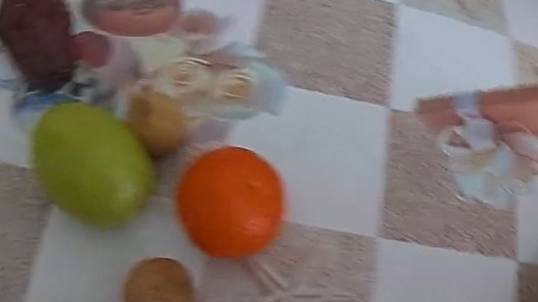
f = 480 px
Along the viewing direction, how far away is the orange located at <230, 198>?
Options: 12.7 in | 6.1 in
6.1 in

is the orange located at <230, 198> thinner than 0.7 in across
Options: No | Yes
No

Distance of the green fruit located at <92, 166> from the lens?
Options: 5.8 in | 4.0 in
5.8 in

How much distance separates the camera from the small tan fruit located at <152, 282>?
Options: 2.9 in | 5.8 in | 11.7 in
5.8 in

